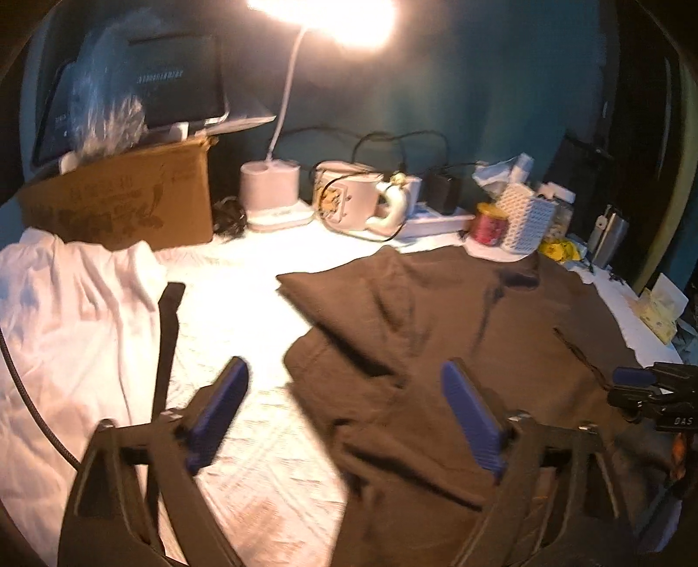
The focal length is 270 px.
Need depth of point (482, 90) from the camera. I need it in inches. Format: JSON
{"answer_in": 11.7}

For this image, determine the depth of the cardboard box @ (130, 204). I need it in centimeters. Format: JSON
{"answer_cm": 20.9}

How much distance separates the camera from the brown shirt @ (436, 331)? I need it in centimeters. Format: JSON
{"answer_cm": 24.0}

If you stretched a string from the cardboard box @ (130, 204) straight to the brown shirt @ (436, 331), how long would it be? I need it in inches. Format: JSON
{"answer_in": 13.5}

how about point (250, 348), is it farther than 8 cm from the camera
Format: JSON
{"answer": true}

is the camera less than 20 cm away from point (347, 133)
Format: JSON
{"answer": false}

